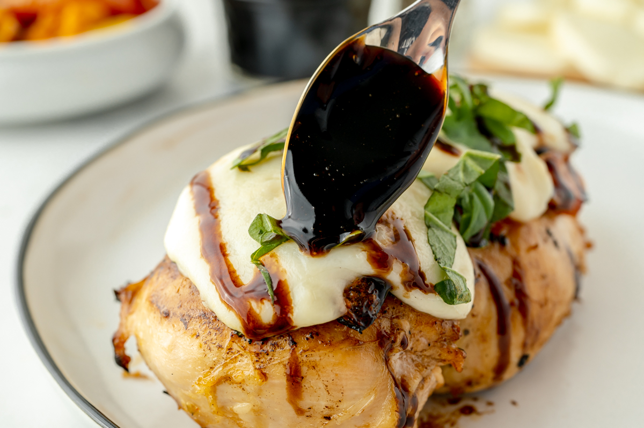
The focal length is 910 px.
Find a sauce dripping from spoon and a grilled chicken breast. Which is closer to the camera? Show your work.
Sauce dripping from spoon: pixel (356, 144), depth: about 22.4 cm
Grilled chicken breast: pixel (517, 298), depth: about 26.6 cm
Depths: 22.4 < 26.6
Closer: sauce dripping from spoon
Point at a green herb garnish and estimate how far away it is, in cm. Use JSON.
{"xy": [471, 214], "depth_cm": 25.5}
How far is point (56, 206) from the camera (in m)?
0.324
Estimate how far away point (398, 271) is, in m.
0.234
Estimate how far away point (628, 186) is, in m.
0.361
